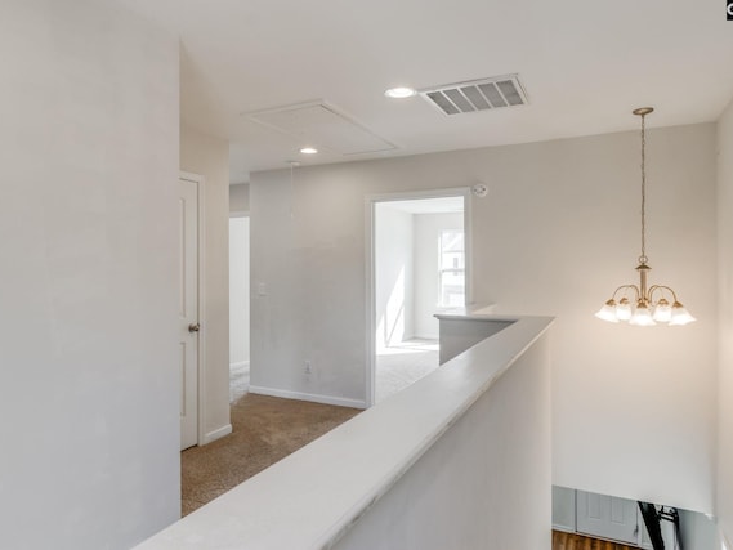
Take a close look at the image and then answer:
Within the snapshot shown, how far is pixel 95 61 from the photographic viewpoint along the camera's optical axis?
1.74 meters

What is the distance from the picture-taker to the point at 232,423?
4.06m

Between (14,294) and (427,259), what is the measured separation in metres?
8.17

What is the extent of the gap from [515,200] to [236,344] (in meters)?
4.16

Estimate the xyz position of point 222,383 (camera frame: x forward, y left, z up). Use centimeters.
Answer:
(371, 112, -84)

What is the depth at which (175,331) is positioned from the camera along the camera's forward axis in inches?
82.2

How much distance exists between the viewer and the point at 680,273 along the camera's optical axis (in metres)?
3.53

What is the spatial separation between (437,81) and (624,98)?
1198 mm

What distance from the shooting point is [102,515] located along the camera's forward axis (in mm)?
1701

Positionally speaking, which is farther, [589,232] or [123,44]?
[589,232]

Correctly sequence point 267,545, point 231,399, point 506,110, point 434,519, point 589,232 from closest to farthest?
point 267,545, point 434,519, point 506,110, point 589,232, point 231,399

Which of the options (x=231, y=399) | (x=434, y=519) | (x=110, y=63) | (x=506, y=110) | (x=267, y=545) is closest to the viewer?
(x=267, y=545)

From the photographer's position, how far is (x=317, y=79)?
2574 mm

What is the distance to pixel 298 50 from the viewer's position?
7.35 feet

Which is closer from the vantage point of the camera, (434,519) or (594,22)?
(434,519)

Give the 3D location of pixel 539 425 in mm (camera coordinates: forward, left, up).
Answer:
(2598, -920, -804)

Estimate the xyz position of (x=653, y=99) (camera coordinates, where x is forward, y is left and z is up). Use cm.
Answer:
(296, -173, 106)

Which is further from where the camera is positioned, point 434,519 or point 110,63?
point 110,63

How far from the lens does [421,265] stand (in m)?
9.34

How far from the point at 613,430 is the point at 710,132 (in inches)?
89.0

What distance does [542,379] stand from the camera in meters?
2.78

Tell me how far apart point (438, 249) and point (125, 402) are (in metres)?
7.81

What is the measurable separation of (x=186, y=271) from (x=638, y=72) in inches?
119
